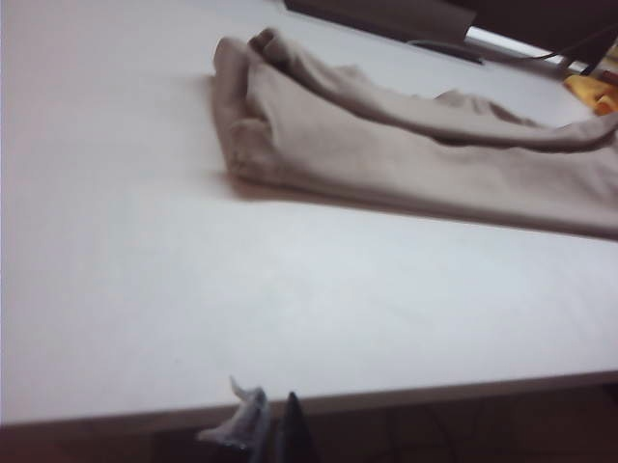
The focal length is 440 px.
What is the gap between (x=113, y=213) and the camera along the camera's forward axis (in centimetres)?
27.5

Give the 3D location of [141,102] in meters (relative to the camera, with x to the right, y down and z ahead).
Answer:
(-0.144, -0.107, 0.362)

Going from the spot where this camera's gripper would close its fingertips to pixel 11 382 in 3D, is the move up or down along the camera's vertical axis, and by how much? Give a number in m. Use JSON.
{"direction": "down", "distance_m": 0.028}

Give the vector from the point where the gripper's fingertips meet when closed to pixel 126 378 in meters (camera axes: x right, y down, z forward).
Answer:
(-0.082, 0.032, 0.116)

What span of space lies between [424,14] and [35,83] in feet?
2.055

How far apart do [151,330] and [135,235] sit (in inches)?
2.63

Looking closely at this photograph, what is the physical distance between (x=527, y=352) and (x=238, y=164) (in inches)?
9.81

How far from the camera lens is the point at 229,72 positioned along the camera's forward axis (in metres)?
0.388

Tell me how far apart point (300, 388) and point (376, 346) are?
59mm

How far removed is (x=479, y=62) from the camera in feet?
2.488

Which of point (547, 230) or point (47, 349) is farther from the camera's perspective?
point (547, 230)

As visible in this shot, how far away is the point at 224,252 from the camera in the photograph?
0.929 ft

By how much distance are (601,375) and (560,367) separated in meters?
0.040

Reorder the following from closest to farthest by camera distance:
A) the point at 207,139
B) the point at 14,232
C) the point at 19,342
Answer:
the point at 19,342 < the point at 14,232 < the point at 207,139

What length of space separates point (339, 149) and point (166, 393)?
22.6 cm

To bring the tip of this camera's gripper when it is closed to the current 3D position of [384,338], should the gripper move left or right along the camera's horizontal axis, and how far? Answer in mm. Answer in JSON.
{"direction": "right", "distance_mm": 52}

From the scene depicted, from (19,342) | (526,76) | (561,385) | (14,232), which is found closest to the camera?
(19,342)

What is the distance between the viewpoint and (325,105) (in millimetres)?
381

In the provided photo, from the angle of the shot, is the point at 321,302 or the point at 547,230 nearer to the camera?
the point at 321,302

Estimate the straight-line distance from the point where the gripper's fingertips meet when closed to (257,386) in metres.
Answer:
0.142

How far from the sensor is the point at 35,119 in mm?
308

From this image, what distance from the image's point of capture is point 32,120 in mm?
307

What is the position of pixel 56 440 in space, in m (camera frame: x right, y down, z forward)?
(-0.115, 0.092, 0.193)

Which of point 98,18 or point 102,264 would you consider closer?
point 102,264

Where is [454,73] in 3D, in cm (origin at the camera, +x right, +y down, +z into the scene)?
(20.9, -24.3, 67.2)

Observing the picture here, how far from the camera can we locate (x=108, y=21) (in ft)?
1.419

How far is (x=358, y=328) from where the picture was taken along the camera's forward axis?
277 mm
